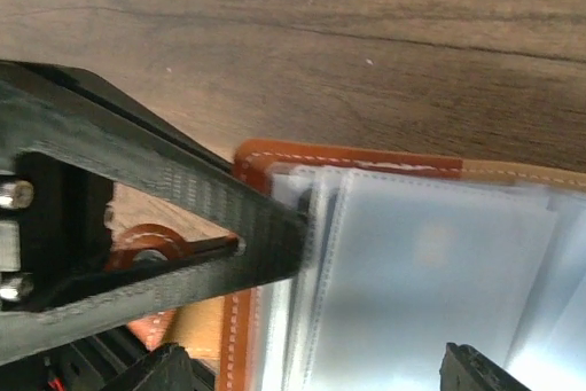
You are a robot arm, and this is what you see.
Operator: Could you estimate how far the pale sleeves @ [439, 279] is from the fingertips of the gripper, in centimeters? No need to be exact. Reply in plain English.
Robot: From the fingertips, the distance to the pale sleeves @ [439, 279] comes to 4 cm.
